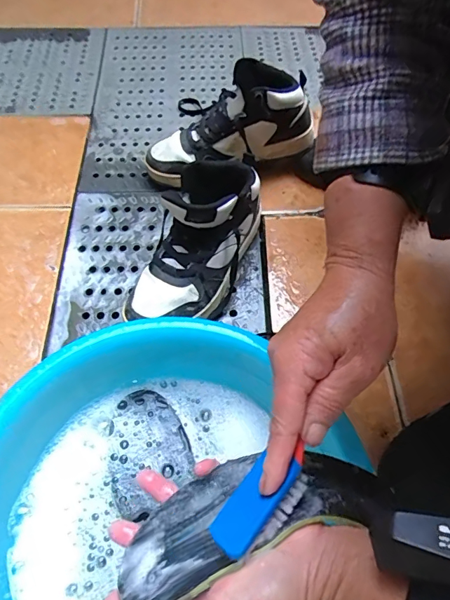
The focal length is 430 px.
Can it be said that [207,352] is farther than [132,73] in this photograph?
No

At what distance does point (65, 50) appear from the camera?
72.7 centimetres

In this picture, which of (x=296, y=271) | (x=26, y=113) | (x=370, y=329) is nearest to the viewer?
(x=370, y=329)

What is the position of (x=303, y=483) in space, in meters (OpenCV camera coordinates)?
(0.053, 0.125, 0.293)

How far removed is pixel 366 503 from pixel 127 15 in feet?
2.80

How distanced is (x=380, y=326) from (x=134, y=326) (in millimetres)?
241

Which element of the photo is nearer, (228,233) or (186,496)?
(186,496)

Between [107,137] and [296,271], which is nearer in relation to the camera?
[296,271]

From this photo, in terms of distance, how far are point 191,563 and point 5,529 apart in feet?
0.67

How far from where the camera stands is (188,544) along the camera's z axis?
315 millimetres

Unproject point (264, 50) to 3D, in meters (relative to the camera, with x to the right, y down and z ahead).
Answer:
(0.075, -0.476, 0.820)

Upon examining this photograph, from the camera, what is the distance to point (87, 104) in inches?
28.10

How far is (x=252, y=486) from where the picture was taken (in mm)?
293

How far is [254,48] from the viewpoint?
816 millimetres

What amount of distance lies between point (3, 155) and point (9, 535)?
20.91 inches

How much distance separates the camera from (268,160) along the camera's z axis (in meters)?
0.68

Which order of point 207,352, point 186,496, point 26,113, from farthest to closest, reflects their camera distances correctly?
point 26,113
point 207,352
point 186,496

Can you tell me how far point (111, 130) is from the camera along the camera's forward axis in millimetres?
703

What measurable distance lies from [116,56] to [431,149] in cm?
65.0

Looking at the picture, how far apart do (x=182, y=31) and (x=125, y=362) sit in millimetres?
645

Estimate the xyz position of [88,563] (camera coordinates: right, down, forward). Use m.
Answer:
(-0.127, 0.245, 0.400)

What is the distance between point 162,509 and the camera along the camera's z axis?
34.2 cm

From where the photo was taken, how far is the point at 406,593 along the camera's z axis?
239 mm
